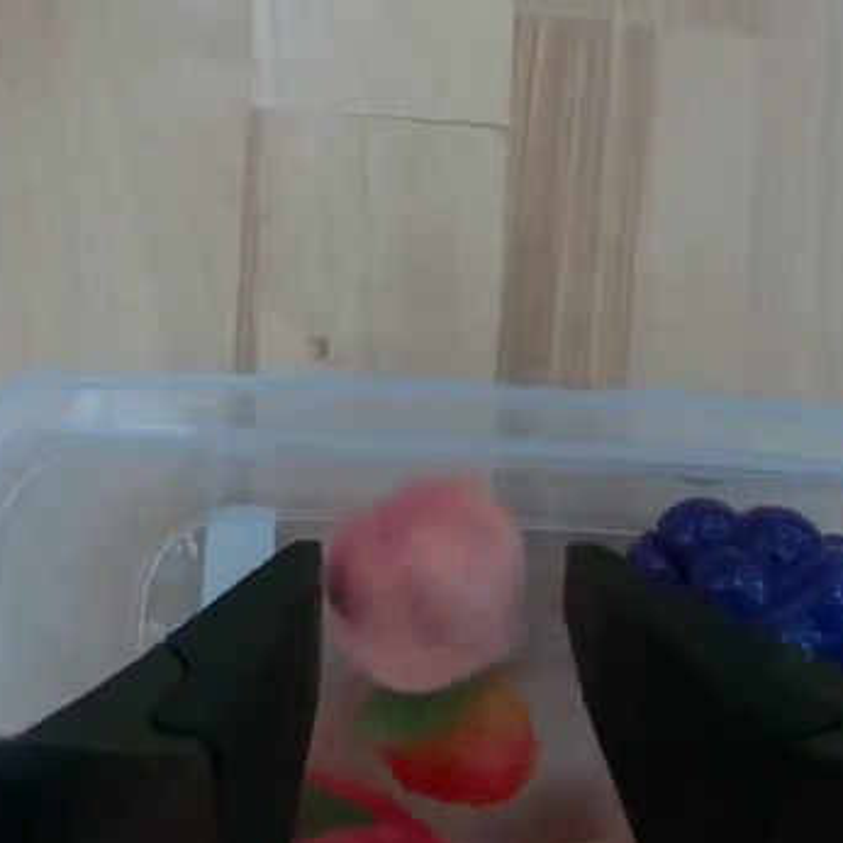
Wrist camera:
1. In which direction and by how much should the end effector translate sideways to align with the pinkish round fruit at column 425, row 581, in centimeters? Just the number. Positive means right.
-0.4
